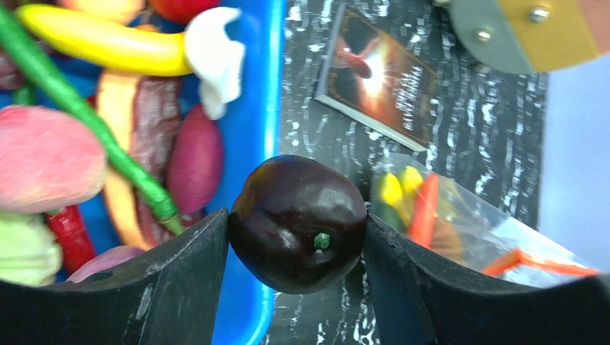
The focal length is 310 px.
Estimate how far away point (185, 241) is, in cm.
9.1
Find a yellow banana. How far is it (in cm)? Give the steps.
Position in the image: (124, 48)
Edge pixels: (98, 64), (107, 21)
Size in pixels = √((107 − 98)² + (64 − 21)²) = 44 px
Actual size ≈ 3.5 cm
Distance = focal length × actual size ÷ size in pixels = 310 × 3.5 ÷ 44 = 24.7 cm
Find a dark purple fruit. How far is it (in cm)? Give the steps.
Position in the image: (297, 218)
Edge pixels: (269, 286), (328, 168)
Size in pixels = √((328 − 269)² + (286 − 168)²) = 132 px
Actual size ≈ 5.6 cm
Distance = focal length × actual size ÷ size in pixels = 310 × 5.6 ÷ 132 = 13.2 cm
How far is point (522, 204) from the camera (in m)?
0.68
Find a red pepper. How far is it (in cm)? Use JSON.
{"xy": [66, 223], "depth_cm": 24.6}
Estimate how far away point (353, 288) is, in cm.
9.5
